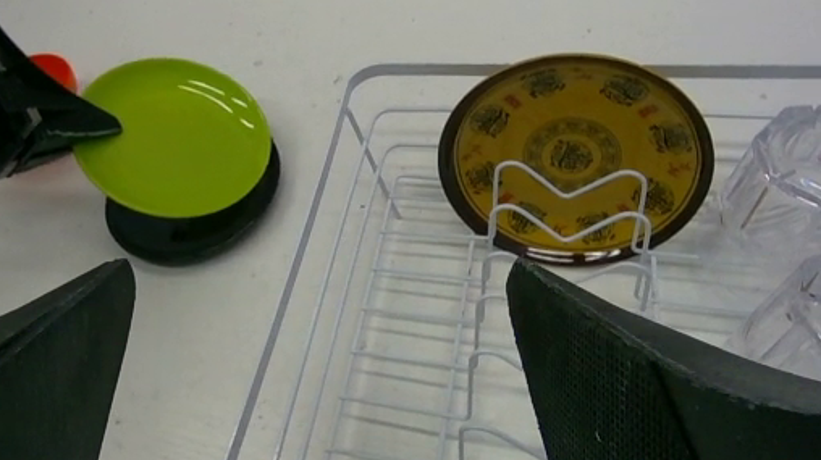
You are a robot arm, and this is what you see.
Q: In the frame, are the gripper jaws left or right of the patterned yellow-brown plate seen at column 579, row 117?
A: Left.
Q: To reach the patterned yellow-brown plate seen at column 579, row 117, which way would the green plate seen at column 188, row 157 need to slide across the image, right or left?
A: Right.
